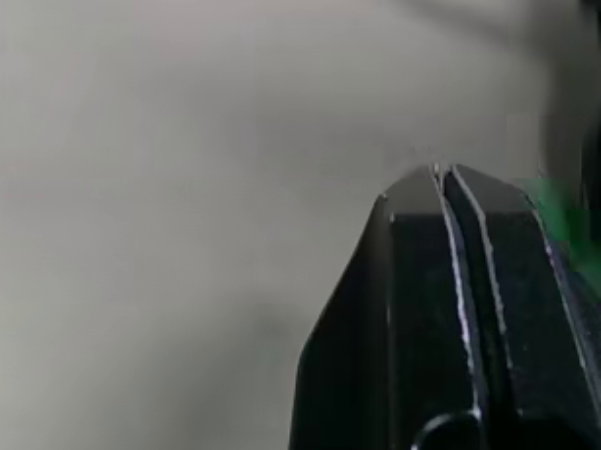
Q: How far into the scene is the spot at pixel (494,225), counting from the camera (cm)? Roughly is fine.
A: About 7 cm.
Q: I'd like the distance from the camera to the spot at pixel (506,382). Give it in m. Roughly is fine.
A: About 0.06 m.
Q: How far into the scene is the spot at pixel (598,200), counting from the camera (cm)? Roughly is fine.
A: About 16 cm.
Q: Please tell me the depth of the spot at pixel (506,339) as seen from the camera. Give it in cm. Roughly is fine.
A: About 6 cm.
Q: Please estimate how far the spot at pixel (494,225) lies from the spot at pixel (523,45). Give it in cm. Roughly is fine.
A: About 17 cm.
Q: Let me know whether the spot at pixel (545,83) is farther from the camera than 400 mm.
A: No.
